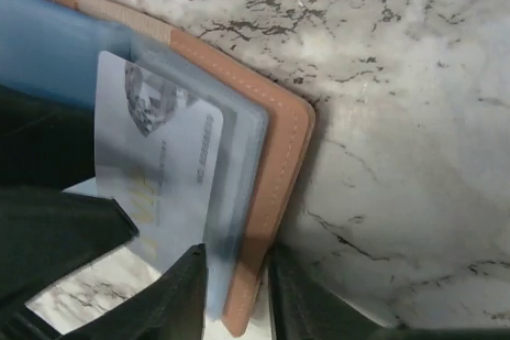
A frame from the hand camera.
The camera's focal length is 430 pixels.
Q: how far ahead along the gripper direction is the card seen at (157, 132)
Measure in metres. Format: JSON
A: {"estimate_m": 0.028}
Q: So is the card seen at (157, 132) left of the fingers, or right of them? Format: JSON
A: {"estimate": "left"}
